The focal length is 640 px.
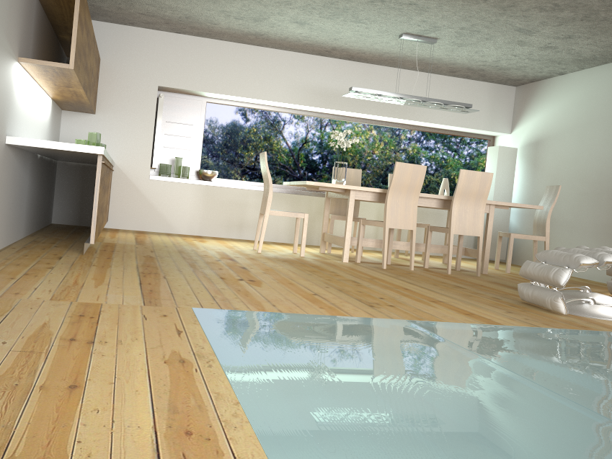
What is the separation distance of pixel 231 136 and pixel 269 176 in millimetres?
2230

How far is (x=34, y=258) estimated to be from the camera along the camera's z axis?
4.20 metres

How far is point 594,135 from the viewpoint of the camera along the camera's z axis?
24.4ft

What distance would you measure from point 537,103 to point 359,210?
2726 millimetres

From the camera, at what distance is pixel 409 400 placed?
1912 mm

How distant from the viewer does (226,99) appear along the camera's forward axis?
27.1 feet

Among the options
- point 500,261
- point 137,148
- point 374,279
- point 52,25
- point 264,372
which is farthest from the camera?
point 500,261

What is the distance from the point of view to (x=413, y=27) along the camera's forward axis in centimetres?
658

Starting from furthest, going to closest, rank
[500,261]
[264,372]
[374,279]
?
1. [500,261]
2. [374,279]
3. [264,372]

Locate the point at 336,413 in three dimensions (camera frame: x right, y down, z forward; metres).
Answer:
(0.08, 0.49, 1.73)

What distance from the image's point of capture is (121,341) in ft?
7.37

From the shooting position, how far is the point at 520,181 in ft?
28.6

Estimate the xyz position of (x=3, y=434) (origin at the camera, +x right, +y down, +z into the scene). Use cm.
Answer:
(-64, 44, 134)

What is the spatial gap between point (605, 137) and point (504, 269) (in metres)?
1.85

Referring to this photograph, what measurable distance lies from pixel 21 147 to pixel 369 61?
16.2ft

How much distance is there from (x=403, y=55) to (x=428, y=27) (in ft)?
4.08

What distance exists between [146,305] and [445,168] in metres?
6.98

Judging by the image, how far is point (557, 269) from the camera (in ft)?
13.6

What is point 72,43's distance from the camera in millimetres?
4543

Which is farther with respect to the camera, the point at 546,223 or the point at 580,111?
the point at 580,111

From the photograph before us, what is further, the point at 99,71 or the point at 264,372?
the point at 99,71

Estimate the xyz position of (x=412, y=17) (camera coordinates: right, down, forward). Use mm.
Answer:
(1039, -2068, 6236)
